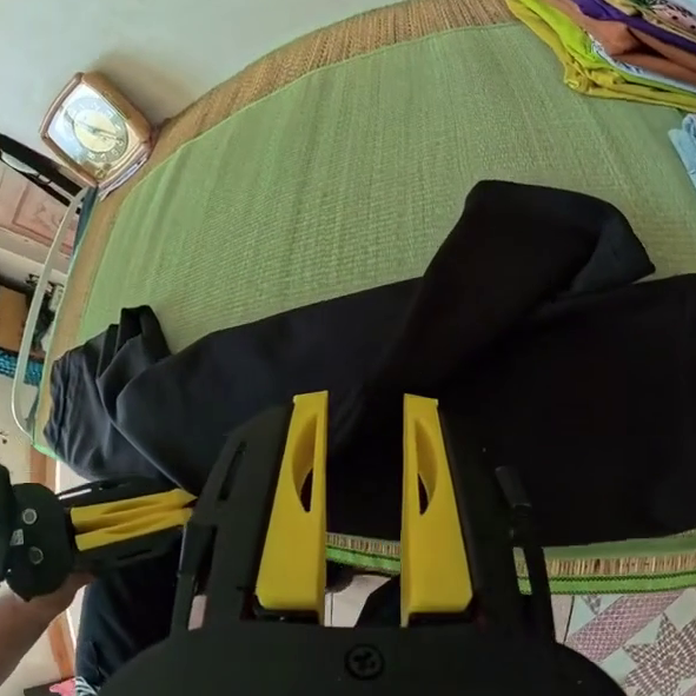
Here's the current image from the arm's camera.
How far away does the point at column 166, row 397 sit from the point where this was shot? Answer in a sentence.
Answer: The distance from the camera to the point at column 166, row 397 is 14.9 inches.
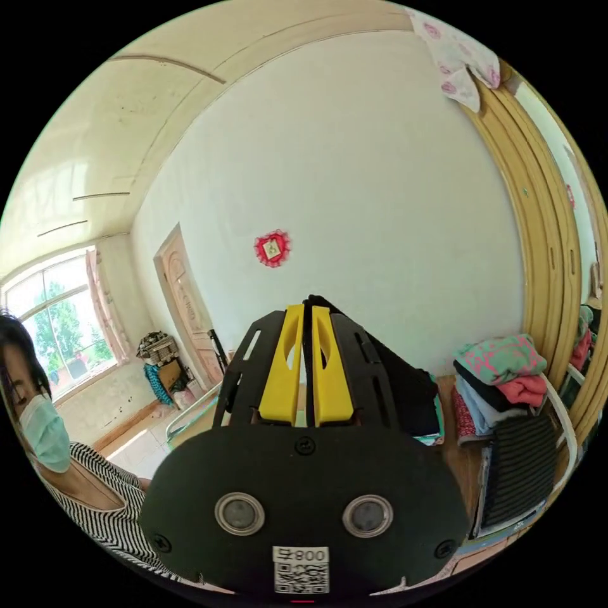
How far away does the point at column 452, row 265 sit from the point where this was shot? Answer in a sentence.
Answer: The distance from the camera to the point at column 452, row 265 is 29.1 inches.
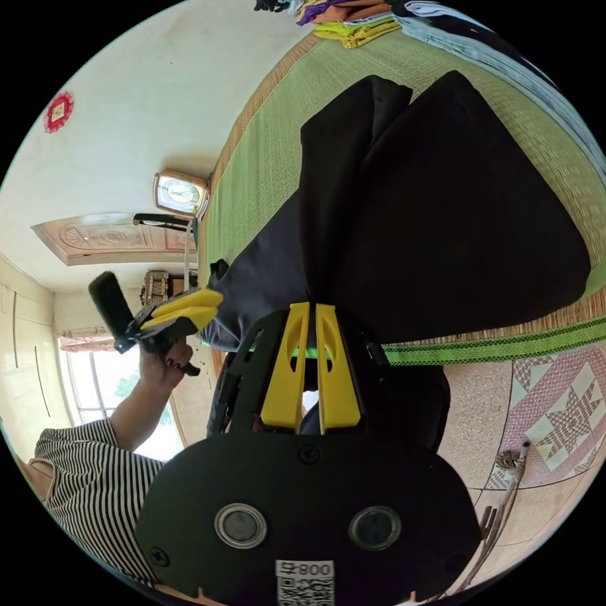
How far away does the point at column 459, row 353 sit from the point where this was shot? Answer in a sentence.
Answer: The distance from the camera to the point at column 459, row 353 is 4.3 inches.
